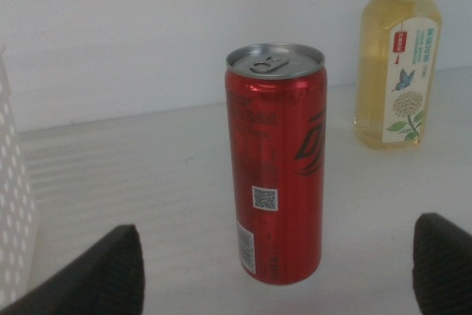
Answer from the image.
Prompt: does the gripper's pointing line pass within 1 centimetre of the can
Options: No | Yes
Response: No

Prompt: Tell me which way, left or right, the TCP should go for the tea bottle.
Options: right | left
Response: right

Prompt: How much reach is still needed along the approach axis to get level with the can?
Options: 51.9 centimetres | 11.1 centimetres | 24.0 centimetres
Response: 11.1 centimetres

Prompt: How far is the tea bottle from where the picture was taken?
Options: 38.7 centimetres | 84.7 centimetres
Response: 38.7 centimetres

